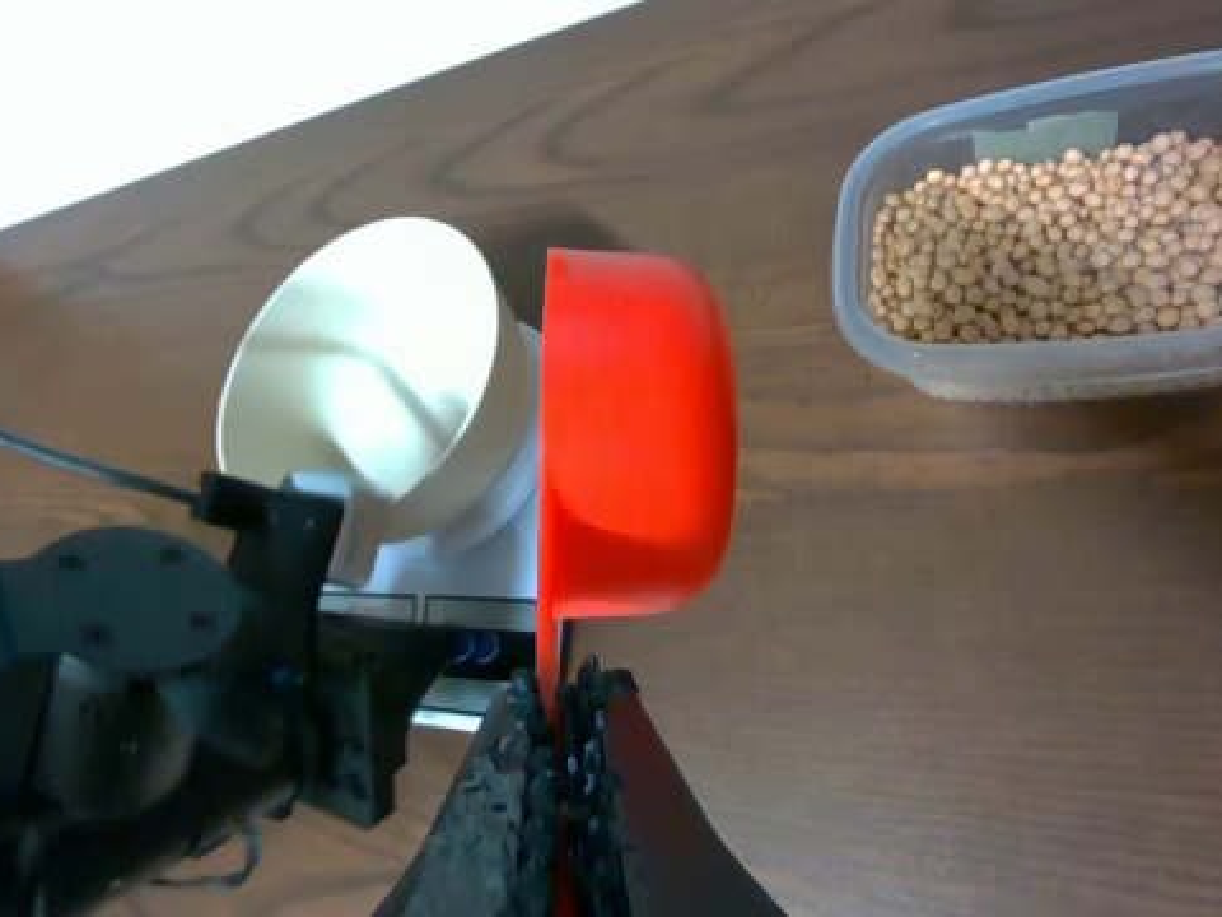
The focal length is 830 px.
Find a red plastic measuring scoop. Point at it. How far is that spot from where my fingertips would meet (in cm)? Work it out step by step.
Where the fingertips would meet: pixel (537, 757), depth ~ 9.5 cm
Red plastic measuring scoop: pixel (635, 332), depth ~ 9.6 cm
Ahead = object depth - fingertip depth = 9.6 - 9.5 = 0.1 cm
Right of the fingertips ~ 1.1 cm
Down from the fingertips ~ -4.9 cm
Distance = sqrt(ahead**2 + right**2 + down**2) = sqrt(0.1**2 + 1.1**2 + (-4.9)**2) = 5.0 cm
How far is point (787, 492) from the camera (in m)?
0.373
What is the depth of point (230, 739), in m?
0.278
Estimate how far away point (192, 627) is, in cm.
22.2
